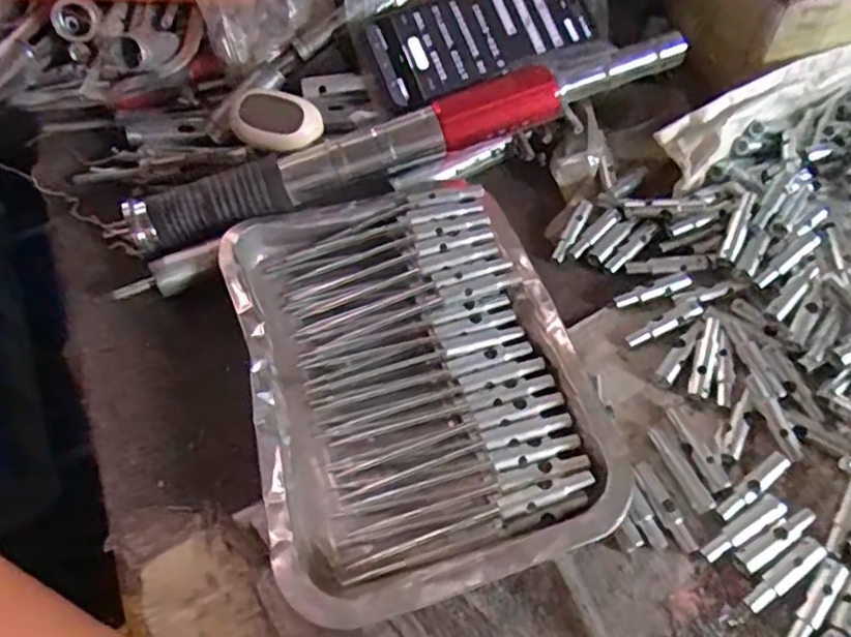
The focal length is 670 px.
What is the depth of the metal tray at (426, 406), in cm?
38.3
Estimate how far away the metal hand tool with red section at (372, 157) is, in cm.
46.0
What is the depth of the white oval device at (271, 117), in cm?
46.4
